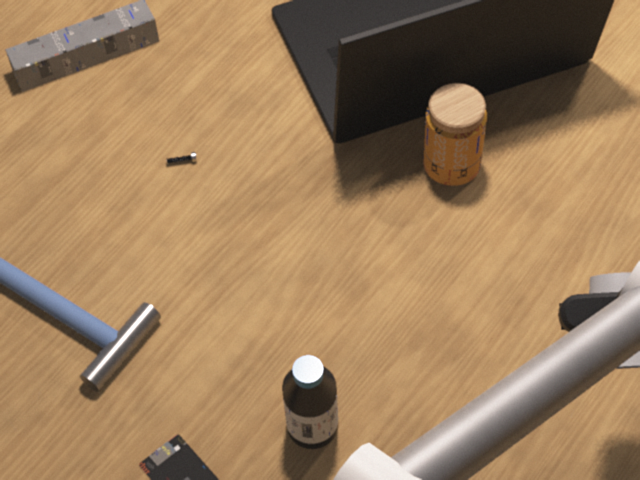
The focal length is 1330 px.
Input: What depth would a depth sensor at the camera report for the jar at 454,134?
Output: 4.9 ft
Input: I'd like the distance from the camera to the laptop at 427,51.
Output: 5.0 ft
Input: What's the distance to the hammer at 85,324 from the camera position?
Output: 4.8 ft
